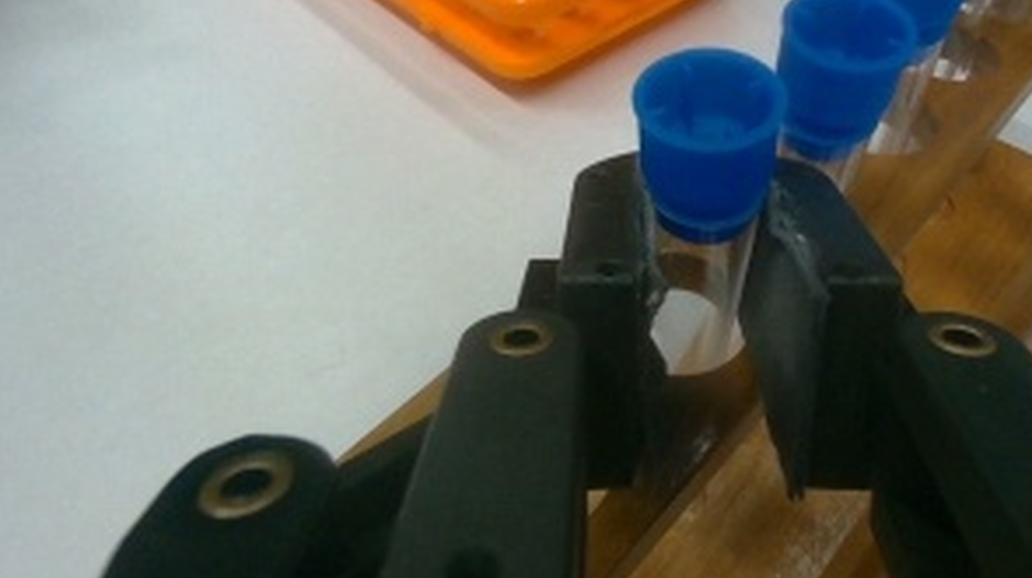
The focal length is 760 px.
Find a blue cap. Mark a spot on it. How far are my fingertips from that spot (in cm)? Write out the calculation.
Where the fingertips would meet: pixel (680, 239), depth ≈ 11.2 cm
Blue cap: pixel (708, 92), depth ≈ 7.6 cm
Forward = object depth - fingertip depth = 7.6 - 11.2 = -3.6 cm
Right of the fingertips ≈ 0.0 cm
Down from the fingertips ≈ -1.7 cm
Straight-line distance = √(forward² + right² + down²) = √((-3.6)² + 0.0² + (-1.7)²) = 4.0 cm
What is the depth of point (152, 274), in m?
0.225
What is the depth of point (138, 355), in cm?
20.5
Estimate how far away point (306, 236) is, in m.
0.236
